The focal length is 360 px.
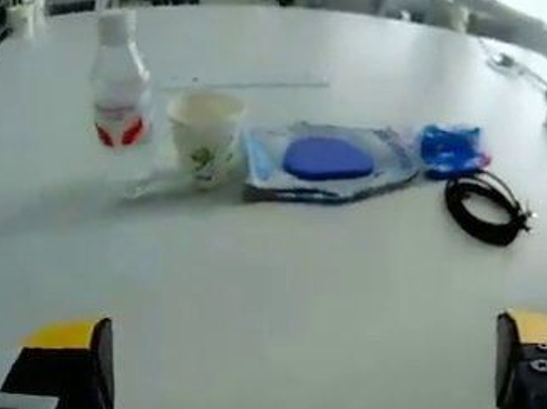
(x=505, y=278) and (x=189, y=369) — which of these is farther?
(x=505, y=278)

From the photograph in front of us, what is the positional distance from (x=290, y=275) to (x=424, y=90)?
0.531m

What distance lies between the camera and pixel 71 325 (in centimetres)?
9.2

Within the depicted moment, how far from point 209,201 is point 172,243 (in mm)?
63

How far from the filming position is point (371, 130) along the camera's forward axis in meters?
0.461

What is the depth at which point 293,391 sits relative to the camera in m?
0.220

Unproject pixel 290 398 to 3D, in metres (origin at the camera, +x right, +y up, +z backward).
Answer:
(0.010, -0.131, -0.216)

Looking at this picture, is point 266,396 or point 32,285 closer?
point 266,396

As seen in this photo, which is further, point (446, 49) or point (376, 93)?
point (446, 49)

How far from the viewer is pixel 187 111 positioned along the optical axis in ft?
1.112

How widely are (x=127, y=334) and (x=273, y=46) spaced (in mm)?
649

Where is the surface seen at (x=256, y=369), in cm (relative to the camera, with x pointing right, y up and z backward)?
(-1.3, -11.5, -23.0)

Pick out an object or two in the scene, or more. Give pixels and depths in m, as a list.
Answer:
- large round white table [276, 327]: 0.256 m
- red label [120, 122]: 0.272 m

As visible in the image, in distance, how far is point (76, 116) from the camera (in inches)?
16.99

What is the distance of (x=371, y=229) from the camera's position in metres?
0.342

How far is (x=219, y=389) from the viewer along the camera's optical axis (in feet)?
0.707

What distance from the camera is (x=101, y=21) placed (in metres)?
0.226

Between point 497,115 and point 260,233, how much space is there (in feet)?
1.932
